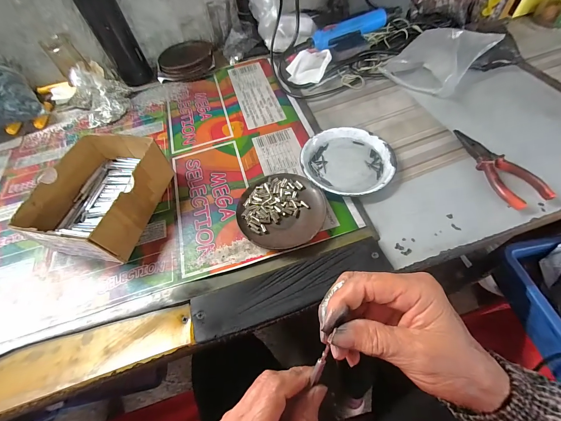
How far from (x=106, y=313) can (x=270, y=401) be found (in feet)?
0.756

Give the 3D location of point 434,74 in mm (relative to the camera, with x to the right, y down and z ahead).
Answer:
(271, -240, 459)

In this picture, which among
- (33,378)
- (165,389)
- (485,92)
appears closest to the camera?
(33,378)

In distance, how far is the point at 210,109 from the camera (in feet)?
1.635

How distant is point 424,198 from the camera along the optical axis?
0.352 meters

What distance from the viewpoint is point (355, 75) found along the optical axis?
50.7 cm

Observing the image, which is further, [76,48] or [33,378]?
[76,48]

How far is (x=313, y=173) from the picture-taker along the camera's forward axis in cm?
38.3

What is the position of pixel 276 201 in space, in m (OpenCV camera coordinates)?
(-0.006, -0.012, 0.352)

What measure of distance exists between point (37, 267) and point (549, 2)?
1.045 metres

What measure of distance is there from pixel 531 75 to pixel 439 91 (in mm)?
179

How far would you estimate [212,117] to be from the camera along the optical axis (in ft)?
1.588

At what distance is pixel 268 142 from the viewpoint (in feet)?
1.421

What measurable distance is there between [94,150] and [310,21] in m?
0.471

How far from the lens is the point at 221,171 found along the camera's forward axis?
0.406m

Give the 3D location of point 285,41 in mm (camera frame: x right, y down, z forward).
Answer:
(10, -357, 550)

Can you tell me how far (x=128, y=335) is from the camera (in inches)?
11.26

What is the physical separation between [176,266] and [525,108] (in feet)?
1.963

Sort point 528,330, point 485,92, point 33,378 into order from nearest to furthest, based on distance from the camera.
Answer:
point 33,378
point 528,330
point 485,92

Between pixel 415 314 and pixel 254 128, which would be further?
pixel 254 128

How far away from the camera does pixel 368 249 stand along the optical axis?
0.309 metres

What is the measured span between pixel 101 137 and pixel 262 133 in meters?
0.239

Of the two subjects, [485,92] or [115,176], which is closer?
[115,176]
